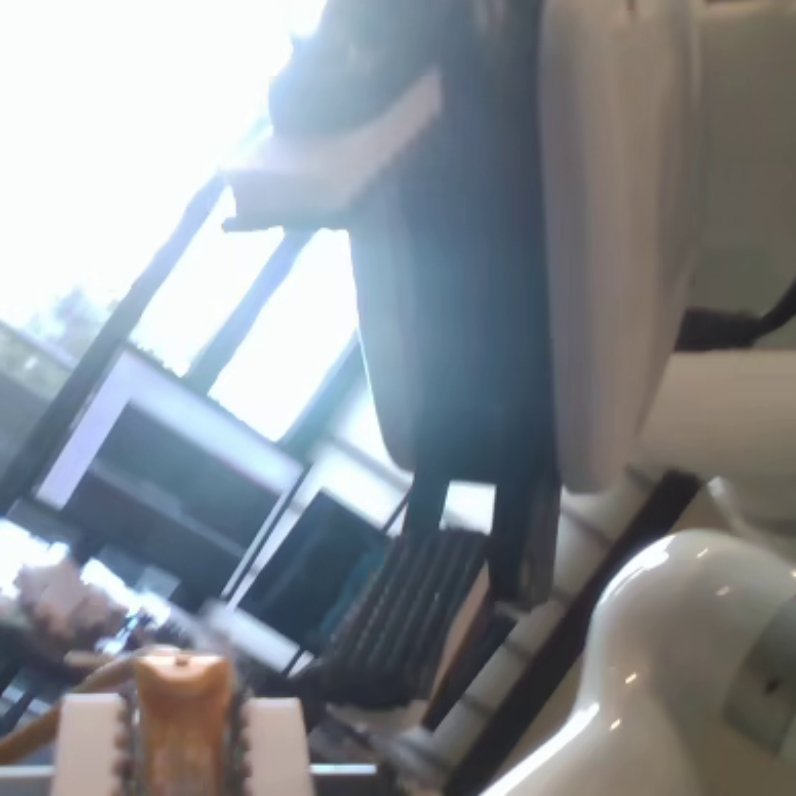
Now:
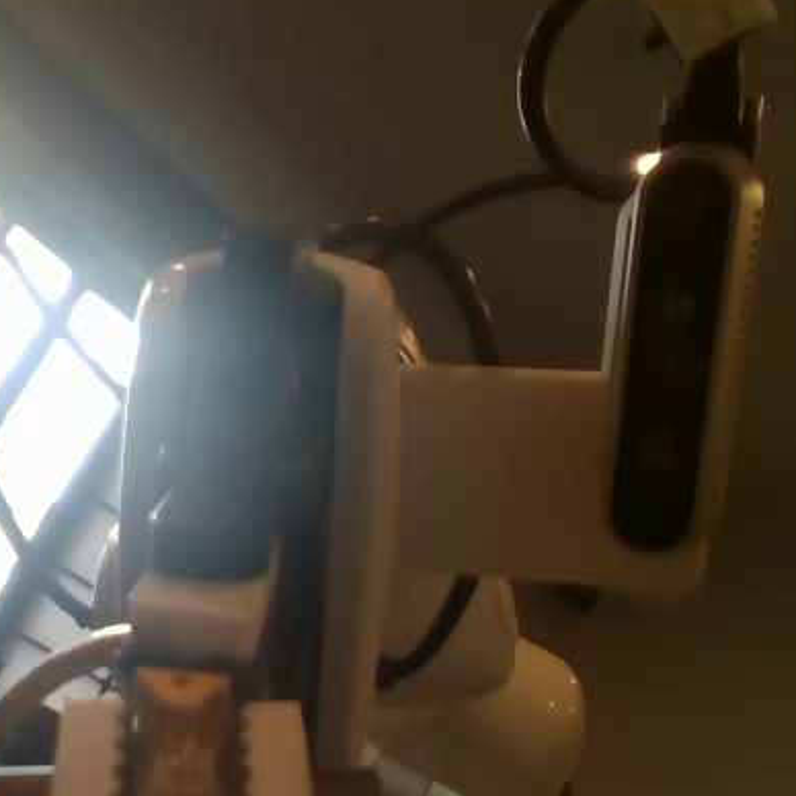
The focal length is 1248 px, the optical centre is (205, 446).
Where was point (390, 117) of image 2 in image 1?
out of view
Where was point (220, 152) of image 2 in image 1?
out of view
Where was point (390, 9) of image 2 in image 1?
out of view
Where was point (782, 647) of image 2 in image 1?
out of view
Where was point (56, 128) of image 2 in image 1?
out of view
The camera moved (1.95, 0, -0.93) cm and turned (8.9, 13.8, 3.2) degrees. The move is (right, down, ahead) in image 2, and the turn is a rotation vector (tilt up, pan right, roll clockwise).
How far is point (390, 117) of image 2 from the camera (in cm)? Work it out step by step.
In image 1: out of view, so can't triangulate
Depth ≈ 208.9 cm
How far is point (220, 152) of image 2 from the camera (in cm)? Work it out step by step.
In image 1: out of view, so can't triangulate
Depth ≈ 236.4 cm
